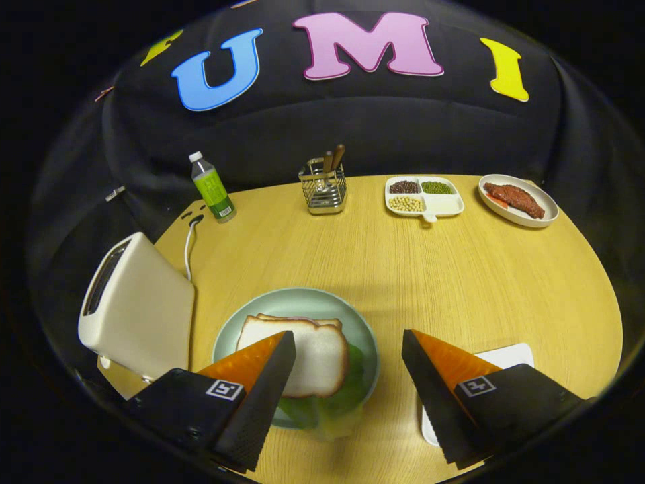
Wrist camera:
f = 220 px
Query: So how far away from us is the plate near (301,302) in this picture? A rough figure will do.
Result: roughly 27 cm
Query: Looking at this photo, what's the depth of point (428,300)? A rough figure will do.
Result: roughly 25 cm
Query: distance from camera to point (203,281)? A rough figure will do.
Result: roughly 37 cm
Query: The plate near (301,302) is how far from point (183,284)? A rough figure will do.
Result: roughly 20 cm
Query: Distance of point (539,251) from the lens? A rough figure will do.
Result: roughly 24 cm
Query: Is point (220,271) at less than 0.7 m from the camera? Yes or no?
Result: yes
